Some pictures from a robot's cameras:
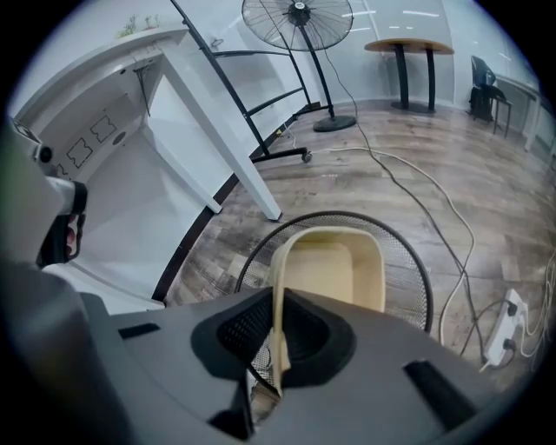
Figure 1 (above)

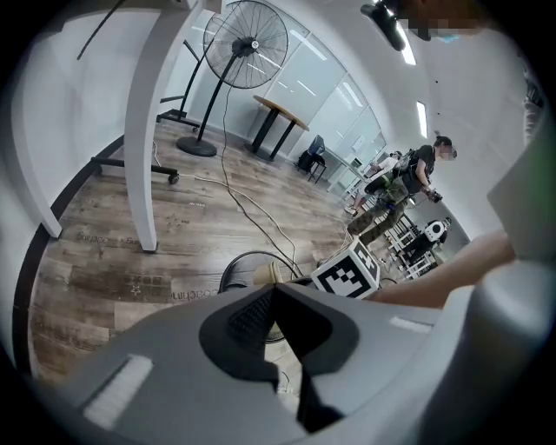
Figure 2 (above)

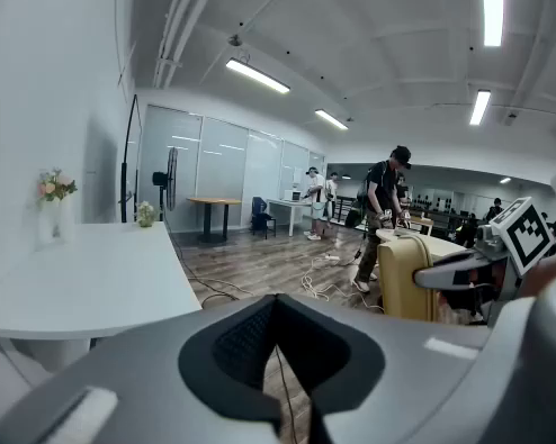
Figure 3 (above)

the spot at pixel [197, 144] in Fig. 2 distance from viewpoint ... 42 inches
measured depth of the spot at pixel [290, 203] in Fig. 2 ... 52 inches
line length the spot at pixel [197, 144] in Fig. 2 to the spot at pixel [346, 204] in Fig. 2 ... 128 inches
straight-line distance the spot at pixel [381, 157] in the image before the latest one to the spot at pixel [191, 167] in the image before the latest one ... 228 inches
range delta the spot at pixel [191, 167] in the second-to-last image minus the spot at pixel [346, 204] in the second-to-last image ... -86 inches
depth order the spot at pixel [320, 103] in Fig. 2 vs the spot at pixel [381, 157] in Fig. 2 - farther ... the spot at pixel [381, 157] in Fig. 2
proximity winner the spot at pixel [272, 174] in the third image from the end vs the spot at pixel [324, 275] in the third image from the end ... the spot at pixel [324, 275] in the third image from the end
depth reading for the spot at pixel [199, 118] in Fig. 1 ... 10 inches
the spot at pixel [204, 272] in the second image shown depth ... 19 inches
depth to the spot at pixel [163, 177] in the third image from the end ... 23 inches
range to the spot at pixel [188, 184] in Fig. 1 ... 26 inches
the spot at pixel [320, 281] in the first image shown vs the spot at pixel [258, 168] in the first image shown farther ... the spot at pixel [258, 168] in the first image shown
